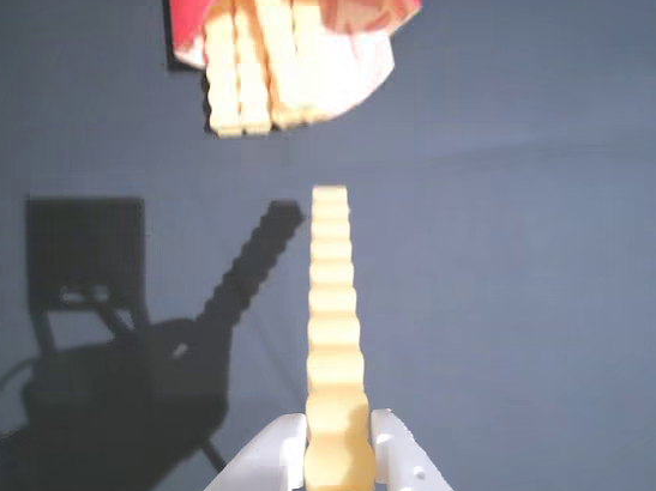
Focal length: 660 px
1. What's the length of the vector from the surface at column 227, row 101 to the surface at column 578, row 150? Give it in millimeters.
131 millimeters.
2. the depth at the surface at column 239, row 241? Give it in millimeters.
243 millimeters.
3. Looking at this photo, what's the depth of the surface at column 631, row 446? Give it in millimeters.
222 millimeters.
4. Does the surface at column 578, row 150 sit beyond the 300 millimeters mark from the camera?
No.
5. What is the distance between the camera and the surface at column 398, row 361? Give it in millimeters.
235 millimeters.
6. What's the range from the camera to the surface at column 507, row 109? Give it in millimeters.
232 millimeters.
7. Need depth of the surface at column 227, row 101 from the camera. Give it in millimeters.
233 millimeters.
